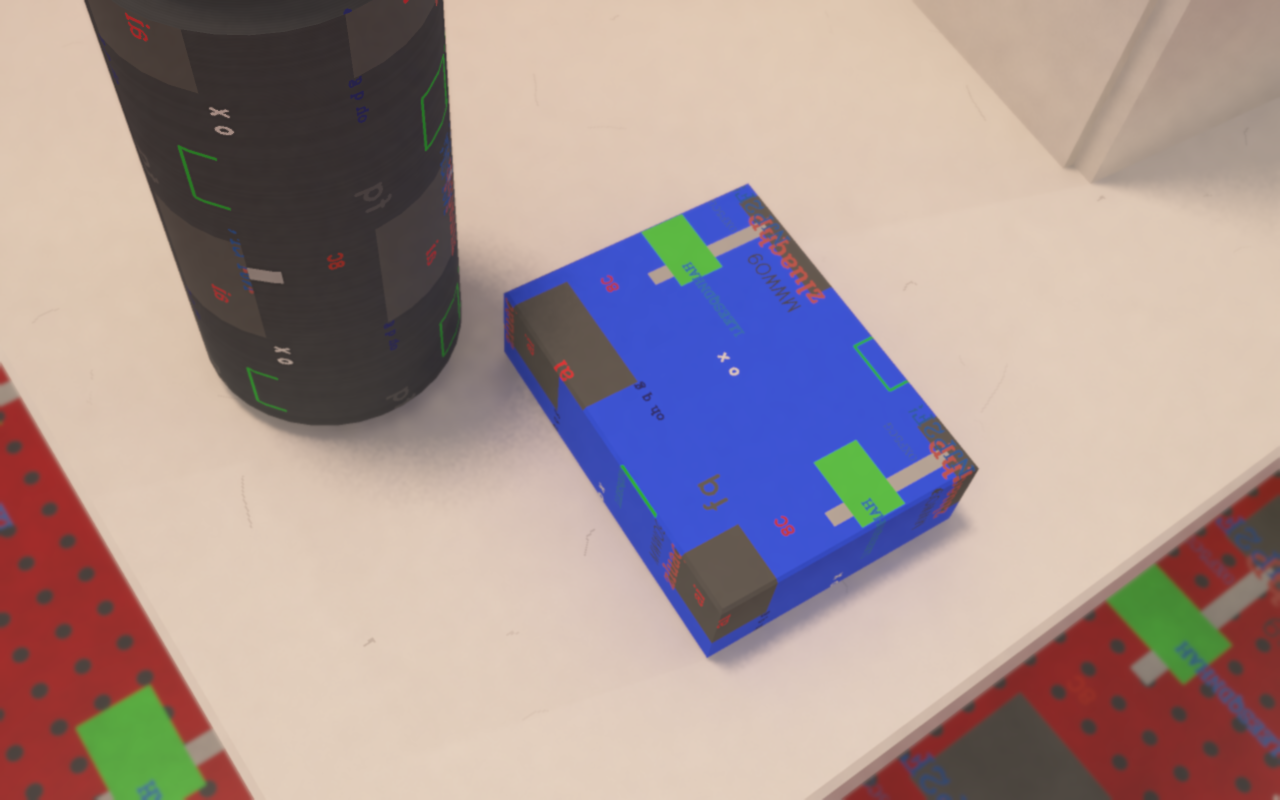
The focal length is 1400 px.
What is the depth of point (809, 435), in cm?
31.0
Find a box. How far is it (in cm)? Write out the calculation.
Location: (732, 414)
Edge pixels: (627, 237), (850, 574)
Span in pixels = sqrt((850 - 627)^2 + (574 - 237)^2) = 404 px
Real span: about 9.4 cm
Distance = focal length * real span / span in pixels = 1400 * 9.4 / 404 = 32.6 cm
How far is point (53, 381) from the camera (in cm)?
33.3
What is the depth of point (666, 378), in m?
0.315
